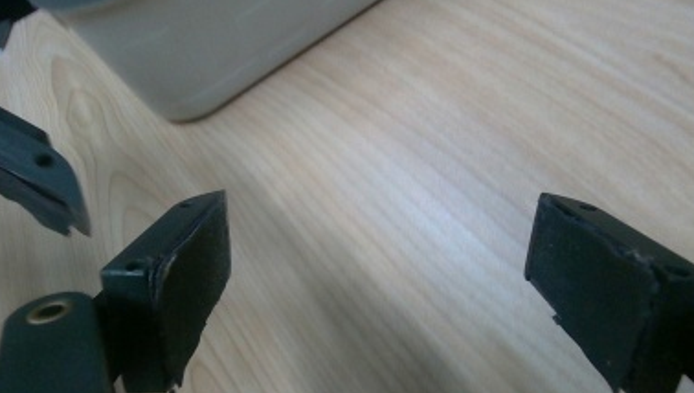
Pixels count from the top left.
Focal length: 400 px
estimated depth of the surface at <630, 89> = 17 centimeters
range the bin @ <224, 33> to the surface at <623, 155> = 18 centimeters
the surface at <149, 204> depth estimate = 19 centimeters
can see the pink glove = NO
